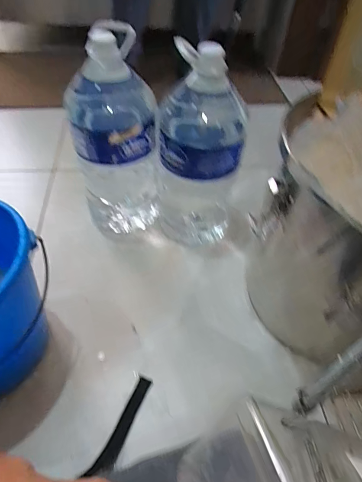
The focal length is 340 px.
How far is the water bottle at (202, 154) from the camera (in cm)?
67.4
